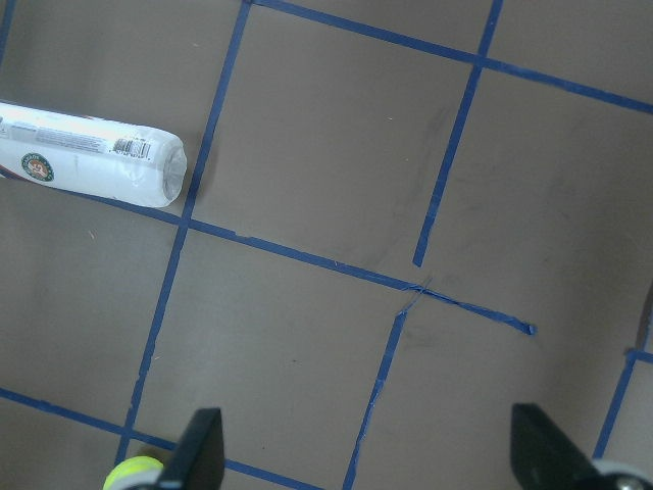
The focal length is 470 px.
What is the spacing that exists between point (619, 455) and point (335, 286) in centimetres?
34.4

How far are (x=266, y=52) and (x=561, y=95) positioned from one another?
0.976 feet

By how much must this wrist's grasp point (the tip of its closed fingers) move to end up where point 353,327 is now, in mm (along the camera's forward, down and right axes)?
(333, 26, 15)

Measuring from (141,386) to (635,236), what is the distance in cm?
53.5

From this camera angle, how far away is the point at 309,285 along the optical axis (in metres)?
0.493

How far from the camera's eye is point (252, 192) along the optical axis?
49.0cm

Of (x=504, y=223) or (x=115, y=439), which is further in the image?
(x=115, y=439)

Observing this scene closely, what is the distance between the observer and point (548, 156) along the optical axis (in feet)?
1.551

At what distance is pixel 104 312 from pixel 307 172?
0.865 feet

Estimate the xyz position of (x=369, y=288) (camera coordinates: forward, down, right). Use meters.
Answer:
(0.490, 0.043, 0.043)

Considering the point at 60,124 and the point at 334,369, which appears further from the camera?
the point at 334,369

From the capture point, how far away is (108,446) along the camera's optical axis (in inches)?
20.29

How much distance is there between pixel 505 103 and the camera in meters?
0.471

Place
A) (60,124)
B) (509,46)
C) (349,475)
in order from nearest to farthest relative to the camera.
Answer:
(60,124)
(509,46)
(349,475)

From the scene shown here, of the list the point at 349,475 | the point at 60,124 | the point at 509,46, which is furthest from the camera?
the point at 349,475

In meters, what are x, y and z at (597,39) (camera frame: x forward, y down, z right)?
(0.463, -0.204, 0.265)

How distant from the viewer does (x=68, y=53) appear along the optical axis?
1.609 feet

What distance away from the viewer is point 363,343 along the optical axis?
1.621 ft

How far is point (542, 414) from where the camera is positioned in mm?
136

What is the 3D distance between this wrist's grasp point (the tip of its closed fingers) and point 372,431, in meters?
0.368

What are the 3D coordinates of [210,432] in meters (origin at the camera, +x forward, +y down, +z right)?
(0.133, 0.052, -0.033)

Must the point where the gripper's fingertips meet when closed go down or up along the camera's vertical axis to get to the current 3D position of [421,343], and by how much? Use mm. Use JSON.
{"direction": "down", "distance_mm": 43}

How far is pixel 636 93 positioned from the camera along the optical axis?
0.464 m

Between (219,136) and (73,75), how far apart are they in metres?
0.166

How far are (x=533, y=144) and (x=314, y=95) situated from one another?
0.736ft

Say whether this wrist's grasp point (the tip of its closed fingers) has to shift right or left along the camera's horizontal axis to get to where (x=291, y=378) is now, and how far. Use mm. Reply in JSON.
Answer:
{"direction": "left", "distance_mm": 51}

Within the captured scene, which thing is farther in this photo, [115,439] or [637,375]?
[115,439]
